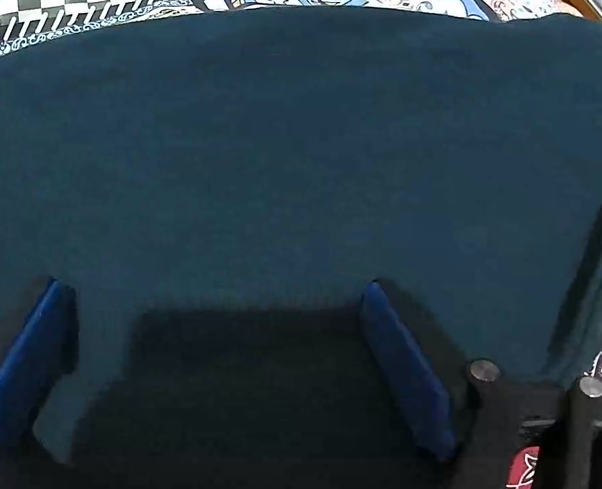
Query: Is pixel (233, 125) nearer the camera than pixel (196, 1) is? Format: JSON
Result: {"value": true}
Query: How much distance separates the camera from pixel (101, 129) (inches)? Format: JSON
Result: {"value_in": 5.2}
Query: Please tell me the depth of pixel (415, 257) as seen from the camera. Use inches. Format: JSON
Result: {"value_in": 5.0}
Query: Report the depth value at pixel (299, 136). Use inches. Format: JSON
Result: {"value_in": 5.5}
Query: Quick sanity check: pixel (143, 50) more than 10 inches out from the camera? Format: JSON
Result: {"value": false}
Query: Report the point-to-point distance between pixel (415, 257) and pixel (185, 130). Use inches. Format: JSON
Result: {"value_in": 3.4}
